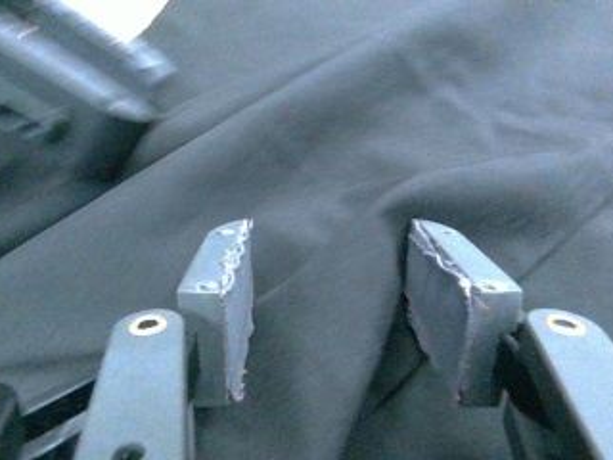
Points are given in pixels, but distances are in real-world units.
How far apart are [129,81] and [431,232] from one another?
0.107 meters

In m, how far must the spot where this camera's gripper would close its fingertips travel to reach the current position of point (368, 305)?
0.017

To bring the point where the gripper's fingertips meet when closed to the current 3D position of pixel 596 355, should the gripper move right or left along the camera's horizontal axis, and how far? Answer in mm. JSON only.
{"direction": "right", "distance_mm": 36}

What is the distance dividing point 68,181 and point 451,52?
0.483ft

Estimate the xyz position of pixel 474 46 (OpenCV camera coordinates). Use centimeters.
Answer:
(6.7, -7.3, 16.6)

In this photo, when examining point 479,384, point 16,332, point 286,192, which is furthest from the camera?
point 286,192

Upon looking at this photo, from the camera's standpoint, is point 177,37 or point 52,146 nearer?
point 52,146

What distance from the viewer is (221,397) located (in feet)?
0.235

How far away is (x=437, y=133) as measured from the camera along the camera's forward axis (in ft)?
0.488

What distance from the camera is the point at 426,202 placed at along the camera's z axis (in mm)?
125

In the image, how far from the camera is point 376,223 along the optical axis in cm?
12.1

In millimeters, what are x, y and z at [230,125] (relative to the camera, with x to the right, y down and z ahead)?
(-26, -36, 142)

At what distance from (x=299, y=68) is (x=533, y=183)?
0.306 ft

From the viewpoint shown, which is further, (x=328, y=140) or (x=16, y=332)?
(x=328, y=140)

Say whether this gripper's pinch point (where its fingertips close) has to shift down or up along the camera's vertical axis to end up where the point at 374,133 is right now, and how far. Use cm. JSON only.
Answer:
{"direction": "up", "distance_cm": 4.1}

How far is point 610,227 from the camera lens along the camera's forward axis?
0.120 m

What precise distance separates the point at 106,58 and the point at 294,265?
89mm

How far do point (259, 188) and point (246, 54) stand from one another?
0.069 meters

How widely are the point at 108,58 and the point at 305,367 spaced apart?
0.112 m

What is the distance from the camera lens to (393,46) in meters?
0.160

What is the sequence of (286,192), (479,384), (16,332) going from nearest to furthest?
(479,384), (16,332), (286,192)

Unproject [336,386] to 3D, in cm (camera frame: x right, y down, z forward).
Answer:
(0.7, 3.6, 9.5)

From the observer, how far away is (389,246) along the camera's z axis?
116 millimetres

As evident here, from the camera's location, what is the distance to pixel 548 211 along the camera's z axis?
124 mm

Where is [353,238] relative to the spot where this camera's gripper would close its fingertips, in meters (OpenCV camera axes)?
(0.007, -0.004, 0.006)

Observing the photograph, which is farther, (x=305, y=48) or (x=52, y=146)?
(x=305, y=48)

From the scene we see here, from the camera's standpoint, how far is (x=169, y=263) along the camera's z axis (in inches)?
4.71
